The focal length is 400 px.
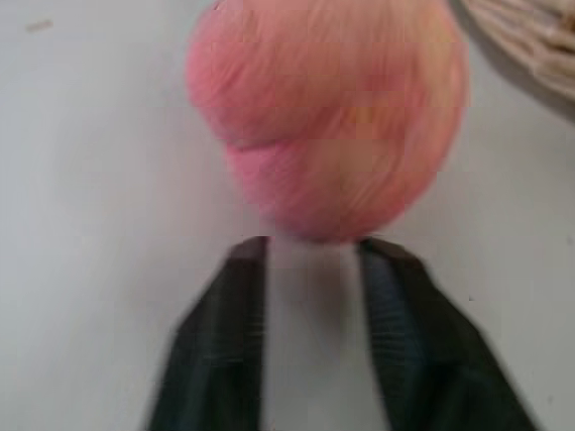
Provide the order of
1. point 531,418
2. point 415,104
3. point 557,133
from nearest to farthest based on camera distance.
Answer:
1. point 531,418
2. point 415,104
3. point 557,133

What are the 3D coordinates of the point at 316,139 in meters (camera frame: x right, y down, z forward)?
(0.006, -0.015, 0.081)

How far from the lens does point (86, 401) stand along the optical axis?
9.8 cm

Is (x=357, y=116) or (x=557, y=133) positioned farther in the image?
(x=557, y=133)

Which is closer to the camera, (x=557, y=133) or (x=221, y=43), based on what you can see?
(x=221, y=43)

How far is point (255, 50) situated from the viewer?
0.07m

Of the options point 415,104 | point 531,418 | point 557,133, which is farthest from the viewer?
point 557,133

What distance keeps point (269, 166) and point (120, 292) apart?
2.37 inches

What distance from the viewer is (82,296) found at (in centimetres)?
11.1

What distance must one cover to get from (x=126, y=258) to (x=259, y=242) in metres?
0.04

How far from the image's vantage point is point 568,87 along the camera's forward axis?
0.12 m

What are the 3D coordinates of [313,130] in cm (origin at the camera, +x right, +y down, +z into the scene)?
(0.5, -1.7, 8.1)

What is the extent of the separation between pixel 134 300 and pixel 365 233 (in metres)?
0.07

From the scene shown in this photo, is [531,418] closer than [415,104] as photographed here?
Yes

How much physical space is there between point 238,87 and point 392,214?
0.142 ft

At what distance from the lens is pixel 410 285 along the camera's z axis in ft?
0.25

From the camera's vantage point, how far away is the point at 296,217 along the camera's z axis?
0.295 feet

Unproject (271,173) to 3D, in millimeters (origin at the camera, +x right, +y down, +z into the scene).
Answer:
(-3, -9, 85)

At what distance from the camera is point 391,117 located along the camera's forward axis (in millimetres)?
83

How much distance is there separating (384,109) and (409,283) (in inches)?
1.40

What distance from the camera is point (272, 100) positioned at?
76mm

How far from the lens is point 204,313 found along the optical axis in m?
0.07

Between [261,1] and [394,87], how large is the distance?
3.1 cm
